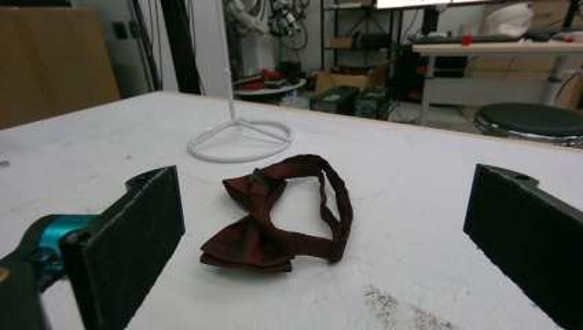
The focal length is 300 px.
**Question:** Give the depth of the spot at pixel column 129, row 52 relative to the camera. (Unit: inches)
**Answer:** 74.8 inches.

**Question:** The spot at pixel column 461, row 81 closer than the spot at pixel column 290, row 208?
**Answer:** No.

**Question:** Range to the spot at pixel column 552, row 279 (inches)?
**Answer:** 2.5 inches.

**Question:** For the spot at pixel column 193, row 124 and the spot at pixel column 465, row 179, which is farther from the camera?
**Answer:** The spot at pixel column 193, row 124.

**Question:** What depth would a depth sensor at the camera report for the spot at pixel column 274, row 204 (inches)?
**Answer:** 10.2 inches.

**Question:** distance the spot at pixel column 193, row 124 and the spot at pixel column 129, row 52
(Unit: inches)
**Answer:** 70.8 inches.

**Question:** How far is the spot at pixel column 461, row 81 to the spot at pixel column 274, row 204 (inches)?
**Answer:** 64.9 inches.

